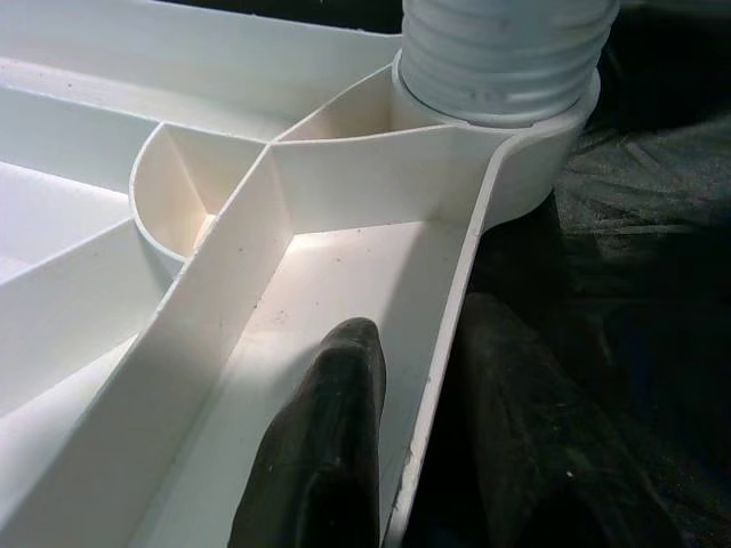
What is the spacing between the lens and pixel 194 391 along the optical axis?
10.9 cm

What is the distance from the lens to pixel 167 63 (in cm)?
18.1

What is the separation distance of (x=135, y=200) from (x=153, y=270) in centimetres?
1.9

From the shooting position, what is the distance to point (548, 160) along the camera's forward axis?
119 mm

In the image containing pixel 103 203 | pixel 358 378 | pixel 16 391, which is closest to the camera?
pixel 358 378

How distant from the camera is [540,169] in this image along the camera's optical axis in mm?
121

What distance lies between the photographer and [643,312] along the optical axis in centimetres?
12.0

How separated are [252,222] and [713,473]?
116 mm

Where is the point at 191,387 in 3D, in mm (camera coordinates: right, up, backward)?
(-41, -26, -107)

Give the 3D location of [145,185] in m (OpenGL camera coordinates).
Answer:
(-0.058, 0.023, -0.119)

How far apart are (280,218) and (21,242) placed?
0.089 m

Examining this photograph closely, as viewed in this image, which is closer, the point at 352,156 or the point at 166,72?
the point at 352,156

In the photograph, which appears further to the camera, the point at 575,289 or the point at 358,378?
the point at 575,289

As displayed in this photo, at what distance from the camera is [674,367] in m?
0.107

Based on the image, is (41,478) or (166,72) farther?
(166,72)

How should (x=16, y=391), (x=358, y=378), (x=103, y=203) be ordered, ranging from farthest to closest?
(x=103, y=203) > (x=16, y=391) > (x=358, y=378)

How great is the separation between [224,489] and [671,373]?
0.104 metres

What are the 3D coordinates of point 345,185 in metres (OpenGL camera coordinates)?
(-0.007, 0.024, -0.126)

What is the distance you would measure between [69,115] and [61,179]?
29 millimetres

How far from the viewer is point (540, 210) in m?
0.137

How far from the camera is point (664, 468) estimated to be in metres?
0.092

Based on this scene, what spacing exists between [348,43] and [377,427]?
0.124 meters

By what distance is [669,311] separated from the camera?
0.120m
